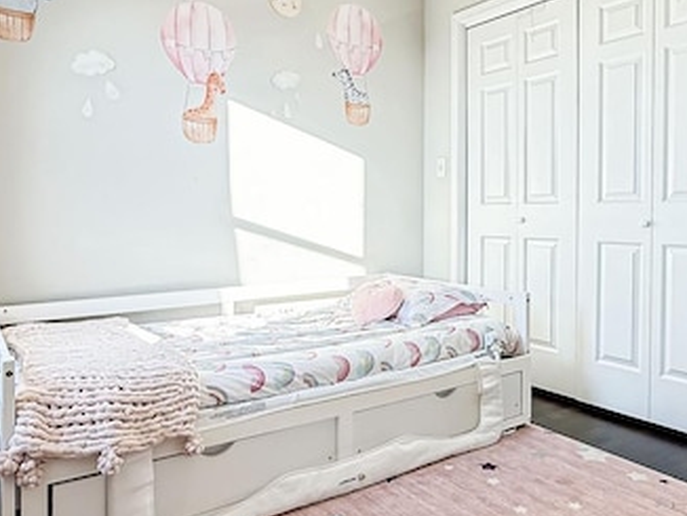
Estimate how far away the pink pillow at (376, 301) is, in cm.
298.8
